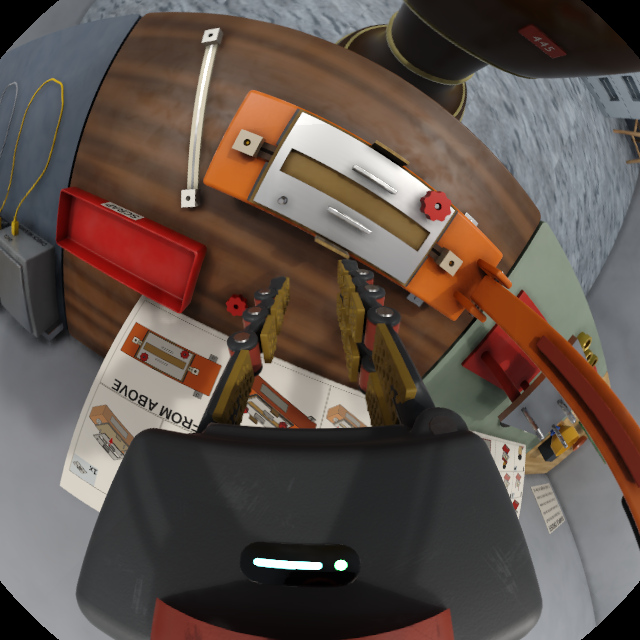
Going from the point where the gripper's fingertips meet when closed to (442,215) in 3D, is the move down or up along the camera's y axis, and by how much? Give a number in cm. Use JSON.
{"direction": "up", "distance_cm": 7.3}

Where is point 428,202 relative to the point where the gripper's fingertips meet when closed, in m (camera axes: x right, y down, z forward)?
(0.092, -0.081, 0.005)

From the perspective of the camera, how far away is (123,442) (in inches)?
8.21

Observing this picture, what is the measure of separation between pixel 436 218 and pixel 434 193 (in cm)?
2.1

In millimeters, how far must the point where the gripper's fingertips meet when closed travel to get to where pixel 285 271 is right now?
132

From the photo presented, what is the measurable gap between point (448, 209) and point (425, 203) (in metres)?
0.022

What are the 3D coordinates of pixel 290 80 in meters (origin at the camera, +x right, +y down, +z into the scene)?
(-0.031, -0.252, 0.175)

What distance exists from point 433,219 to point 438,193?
0.075ft

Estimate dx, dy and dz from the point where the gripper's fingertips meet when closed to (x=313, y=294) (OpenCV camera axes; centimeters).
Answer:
(-0.3, -1.7, 13.5)

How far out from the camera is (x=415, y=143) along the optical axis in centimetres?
21.0

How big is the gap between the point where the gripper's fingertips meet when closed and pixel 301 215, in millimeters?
78

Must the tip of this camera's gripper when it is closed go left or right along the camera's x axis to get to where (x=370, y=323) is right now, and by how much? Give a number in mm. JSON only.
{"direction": "right", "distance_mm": 26}

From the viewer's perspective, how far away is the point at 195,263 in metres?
0.251

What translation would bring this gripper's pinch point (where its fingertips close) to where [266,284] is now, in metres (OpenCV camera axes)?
(-0.060, -0.029, 0.128)

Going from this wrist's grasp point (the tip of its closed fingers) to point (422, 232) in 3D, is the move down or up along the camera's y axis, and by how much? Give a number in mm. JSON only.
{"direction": "up", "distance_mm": 66}

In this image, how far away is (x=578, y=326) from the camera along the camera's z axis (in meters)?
0.333

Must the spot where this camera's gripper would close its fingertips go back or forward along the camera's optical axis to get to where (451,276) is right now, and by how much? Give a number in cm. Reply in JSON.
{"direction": "forward", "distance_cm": 6.3}

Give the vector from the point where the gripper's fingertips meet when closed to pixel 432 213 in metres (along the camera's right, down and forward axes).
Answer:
(0.097, -0.073, 0.009)

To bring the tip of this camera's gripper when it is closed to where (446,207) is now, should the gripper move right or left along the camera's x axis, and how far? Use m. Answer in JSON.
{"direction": "right", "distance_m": 0.110}

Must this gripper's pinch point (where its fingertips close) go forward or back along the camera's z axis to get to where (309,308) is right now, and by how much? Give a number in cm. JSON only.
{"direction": "forward", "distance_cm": 14.5}
